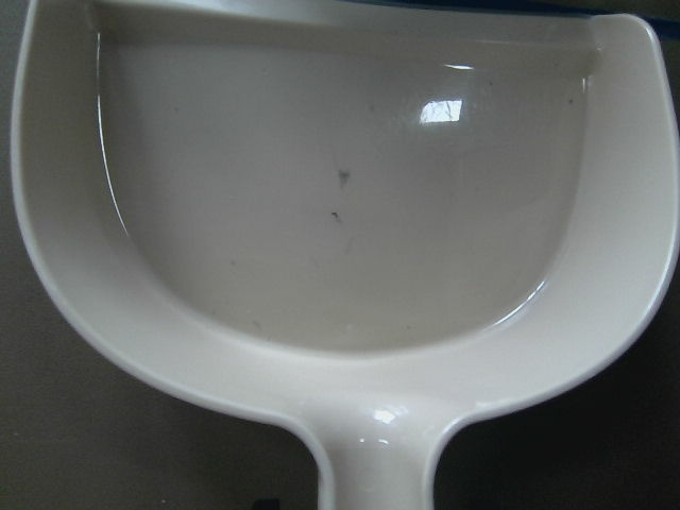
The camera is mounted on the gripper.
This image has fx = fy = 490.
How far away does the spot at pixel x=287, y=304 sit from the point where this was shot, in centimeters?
Approx. 19.5 centimeters.

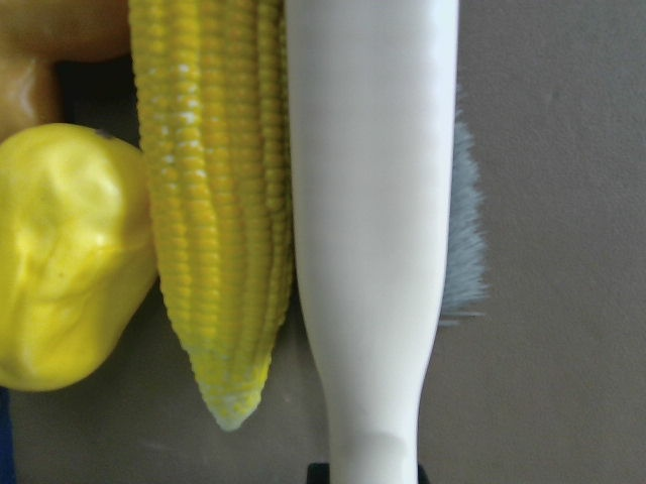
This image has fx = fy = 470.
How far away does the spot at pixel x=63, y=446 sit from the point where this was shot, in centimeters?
Approx. 20.1 centimeters.

